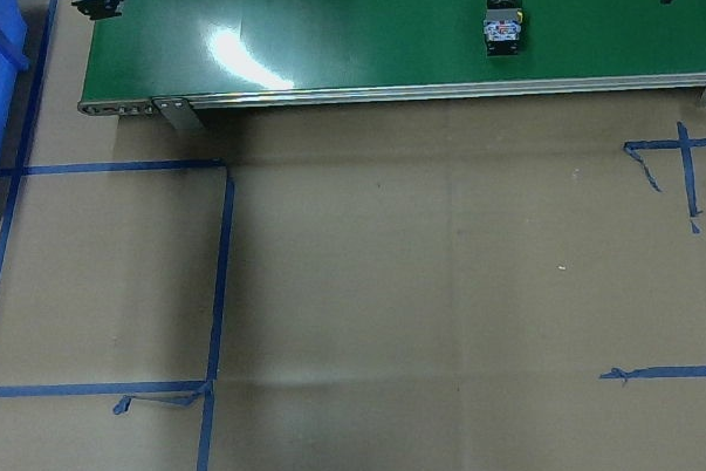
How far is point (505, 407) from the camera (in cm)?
77.2
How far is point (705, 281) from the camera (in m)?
0.811
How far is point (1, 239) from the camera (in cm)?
87.1
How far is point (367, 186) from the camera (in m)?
0.874
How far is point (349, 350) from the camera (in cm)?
80.2
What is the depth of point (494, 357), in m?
0.795
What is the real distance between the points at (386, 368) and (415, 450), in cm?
8.0
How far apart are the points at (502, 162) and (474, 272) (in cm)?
12.5
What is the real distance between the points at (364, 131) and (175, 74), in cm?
21.0
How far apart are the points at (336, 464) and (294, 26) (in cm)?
44.9
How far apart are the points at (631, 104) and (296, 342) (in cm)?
43.7
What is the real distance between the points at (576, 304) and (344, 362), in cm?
23.5
